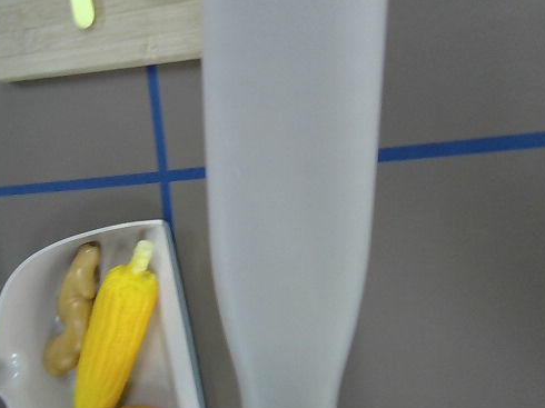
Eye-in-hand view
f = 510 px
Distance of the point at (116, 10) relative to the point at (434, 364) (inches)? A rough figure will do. 15
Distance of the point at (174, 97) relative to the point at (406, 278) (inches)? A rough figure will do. 9
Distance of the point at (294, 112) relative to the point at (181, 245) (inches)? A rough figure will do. 14
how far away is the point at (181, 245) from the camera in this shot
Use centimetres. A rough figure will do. 45
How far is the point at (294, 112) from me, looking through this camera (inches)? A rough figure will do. 4
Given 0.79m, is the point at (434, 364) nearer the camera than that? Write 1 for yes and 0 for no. 1
